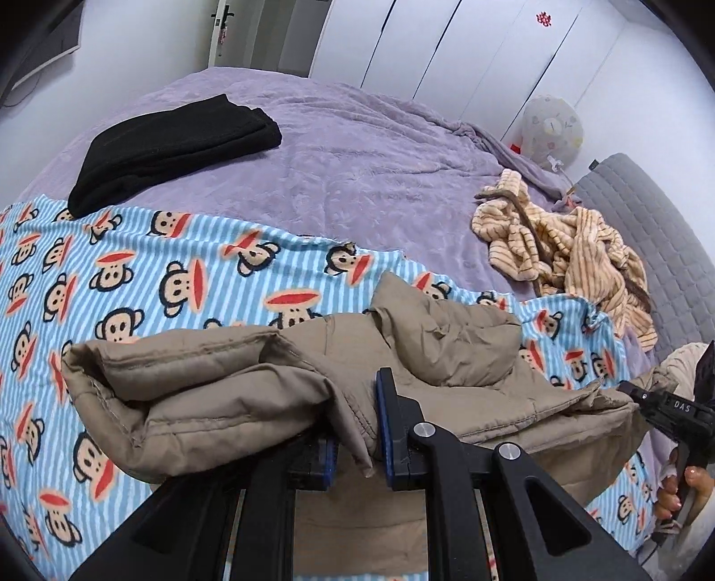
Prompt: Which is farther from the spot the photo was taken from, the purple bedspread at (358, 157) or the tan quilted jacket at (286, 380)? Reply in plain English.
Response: My answer is the purple bedspread.

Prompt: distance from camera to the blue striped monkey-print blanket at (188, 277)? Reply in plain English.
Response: Close to 30.4 centimetres.

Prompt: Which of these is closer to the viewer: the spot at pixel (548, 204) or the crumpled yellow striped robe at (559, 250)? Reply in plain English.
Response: It's the crumpled yellow striped robe at (559, 250).

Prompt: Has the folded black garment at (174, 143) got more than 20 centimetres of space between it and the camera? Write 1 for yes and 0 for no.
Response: 1

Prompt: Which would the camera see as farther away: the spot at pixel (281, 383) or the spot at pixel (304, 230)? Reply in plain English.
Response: The spot at pixel (304, 230) is more distant.

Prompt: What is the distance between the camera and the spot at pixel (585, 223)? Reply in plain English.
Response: Somewhere near 46.3 centimetres.

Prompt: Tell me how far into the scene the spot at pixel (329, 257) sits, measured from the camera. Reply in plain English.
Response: That's 39.3 centimetres.

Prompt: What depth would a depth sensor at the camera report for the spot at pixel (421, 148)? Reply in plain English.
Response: Roughly 74.1 centimetres from the viewpoint.

